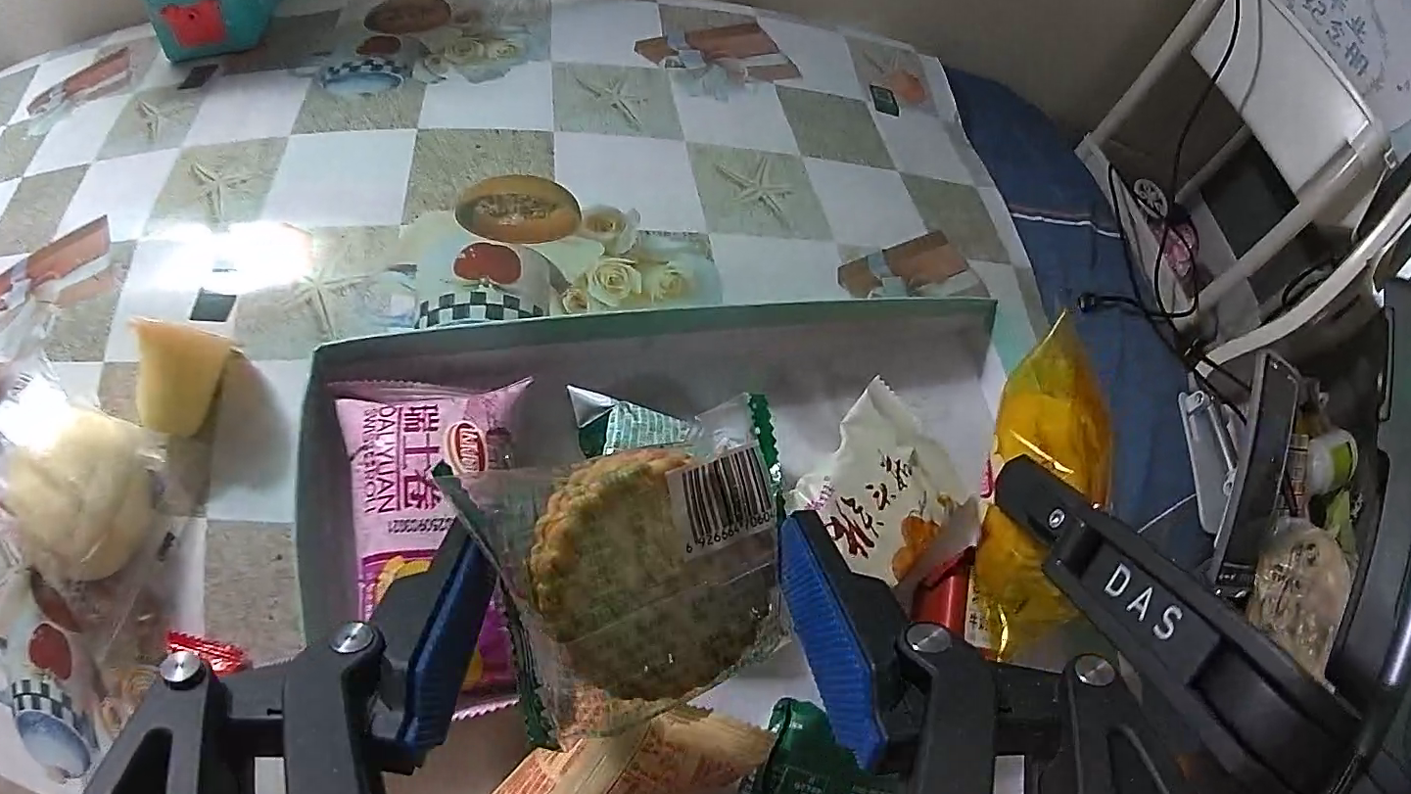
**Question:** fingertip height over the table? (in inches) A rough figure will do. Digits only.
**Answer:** 3

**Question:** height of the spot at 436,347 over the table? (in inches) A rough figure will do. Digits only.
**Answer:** 1

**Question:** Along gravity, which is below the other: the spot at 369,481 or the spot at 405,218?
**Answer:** spot at 405,218

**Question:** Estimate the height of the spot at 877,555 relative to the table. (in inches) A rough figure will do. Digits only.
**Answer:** 1

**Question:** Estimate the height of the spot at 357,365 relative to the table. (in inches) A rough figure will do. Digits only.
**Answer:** 1

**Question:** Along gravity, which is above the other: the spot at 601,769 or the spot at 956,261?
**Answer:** spot at 601,769

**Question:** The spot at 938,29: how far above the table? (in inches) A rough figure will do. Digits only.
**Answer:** 1

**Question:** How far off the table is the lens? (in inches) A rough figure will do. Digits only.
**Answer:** 8

